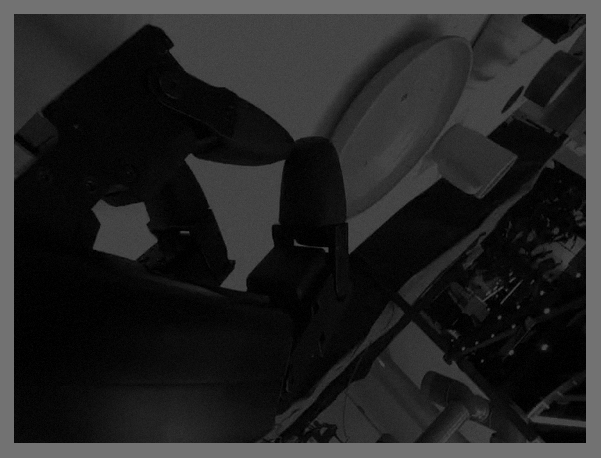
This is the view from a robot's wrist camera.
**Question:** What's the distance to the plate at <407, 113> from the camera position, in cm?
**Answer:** 35.4

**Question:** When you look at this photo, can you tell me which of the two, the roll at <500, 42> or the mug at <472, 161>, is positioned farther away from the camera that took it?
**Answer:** mug

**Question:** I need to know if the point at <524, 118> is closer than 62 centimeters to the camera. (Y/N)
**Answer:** N

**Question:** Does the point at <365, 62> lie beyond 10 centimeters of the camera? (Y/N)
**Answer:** Y

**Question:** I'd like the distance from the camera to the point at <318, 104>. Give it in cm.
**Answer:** 24.9

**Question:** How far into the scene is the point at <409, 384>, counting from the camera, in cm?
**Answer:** 154.7

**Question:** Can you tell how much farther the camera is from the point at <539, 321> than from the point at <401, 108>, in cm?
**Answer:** 395.1

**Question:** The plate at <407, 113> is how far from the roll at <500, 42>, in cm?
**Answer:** 11.0

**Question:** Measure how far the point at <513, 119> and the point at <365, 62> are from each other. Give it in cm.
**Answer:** 96.8

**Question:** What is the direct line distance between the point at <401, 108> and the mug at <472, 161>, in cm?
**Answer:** 20.3

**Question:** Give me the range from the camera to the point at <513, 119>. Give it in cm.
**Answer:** 100.8

